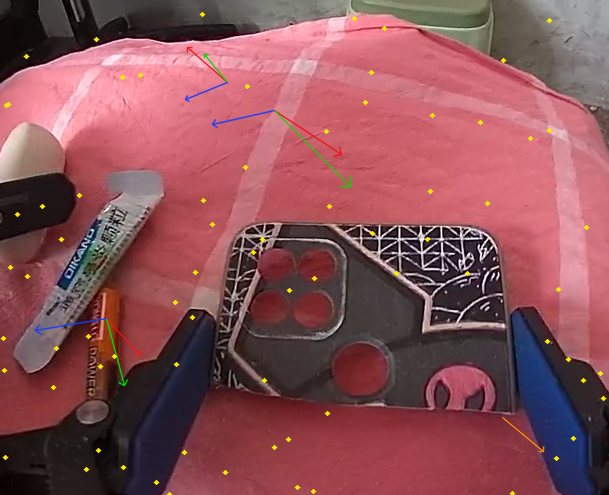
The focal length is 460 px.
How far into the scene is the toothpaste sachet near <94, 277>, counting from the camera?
approx. 136 mm
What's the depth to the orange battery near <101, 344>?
approx. 124 mm
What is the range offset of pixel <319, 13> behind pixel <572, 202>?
approx. 813 mm
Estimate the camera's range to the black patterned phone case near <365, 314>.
approx. 112 mm
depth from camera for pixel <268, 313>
approx. 116 mm
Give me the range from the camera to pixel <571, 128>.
approx. 168 mm
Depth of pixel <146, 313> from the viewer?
approx. 131 mm
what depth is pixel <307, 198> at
approx. 143 mm
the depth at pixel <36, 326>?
approx. 129 mm
